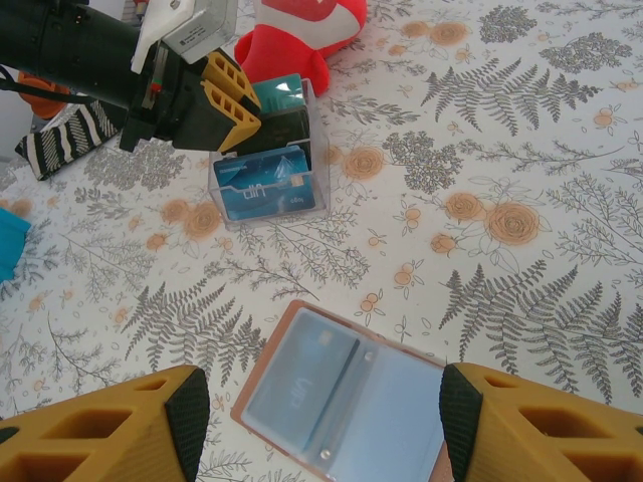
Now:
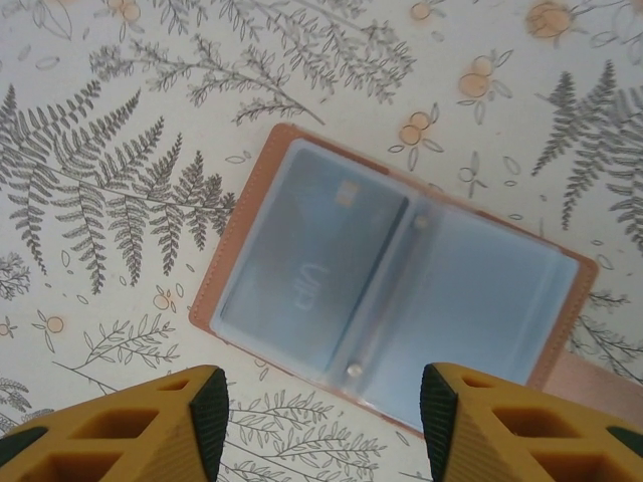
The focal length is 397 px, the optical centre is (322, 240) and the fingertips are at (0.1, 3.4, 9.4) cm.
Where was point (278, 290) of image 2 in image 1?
[282, 394]
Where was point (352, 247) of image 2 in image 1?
[326, 369]
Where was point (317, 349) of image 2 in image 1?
[301, 435]
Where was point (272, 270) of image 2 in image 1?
[280, 382]
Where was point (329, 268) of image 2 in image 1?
[312, 381]
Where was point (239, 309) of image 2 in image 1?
[258, 406]
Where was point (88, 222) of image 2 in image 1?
[186, 354]
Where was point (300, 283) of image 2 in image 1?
[295, 390]
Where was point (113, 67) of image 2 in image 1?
[214, 271]
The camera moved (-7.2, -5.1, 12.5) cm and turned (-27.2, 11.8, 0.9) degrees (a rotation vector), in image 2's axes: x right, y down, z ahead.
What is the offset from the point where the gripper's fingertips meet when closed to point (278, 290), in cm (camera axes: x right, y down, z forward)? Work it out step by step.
Match in image 1: (282, 394)
Lens distortion: small
Corrected for the turn = (282, 394) rotated by (27.2, -11.8, -0.9) degrees = (201, 201)
Parallax in y = 201 - 290 = -89 px
Pixels from centre = 201 - 240 = -39 px
Depth = (focal length × move down - pixels from centre × move ahead) / parallax = (397 × (-5.1) - (-39) × 12.5) / (-89) = (-2024.7 - (-487.5)) / (-89) = -1537.2 / (-89) = 17.3 cm
Right of the camera = (x - centre x) × depth / focal length = (278 - 322) × 17.3 / 397 = -1.9 cm
Down from the camera = (y - centre y) × depth / focal length = (290 - 240) × 17.3 / 397 = 2.2 cm
From the fingertips = (right, down, depth) - fingertips = (-1.9, 2.2, 17.3) - (0.1, 3.4, 9.4) = (-2.0, -1.2, 7.9) cm
Is that point where the fingertips would close? no
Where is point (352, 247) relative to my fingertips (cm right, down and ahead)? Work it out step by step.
Match in image 1: (326, 369)
Lens distortion: small
Corrected for the turn = (326, 369) rotated by (27.2, -11.8, -0.9) degrees = (244, 176)
Parallax in x = 244 - 352 = -108 px
Pixels from centre = 244 - 322 = -78 px
Depth = (focal length × move right - pixels from centre × move ahead) / parallax = (397 × (-7.2) - (-78) × 12.5) / (-108) = (-2858.4 - (-975)) / (-108) = -1883.4 / (-108) = 17.4 cm
Right of the camera = (x - centre x) × depth / focal length = (352 - 322) × 17.4 / 397 = 1.3 cm
Down from the camera = (y - centre y) × depth / focal length = (247 - 240) × 17.4 / 397 = 0.3 cm
From the fingertips = (right, down, depth) - fingertips = (1.3, 0.3, 17.4) - (0.1, 3.4, 9.4) = (1.2, -3.1, 8.0) cm
Is that point where the fingertips would close? no
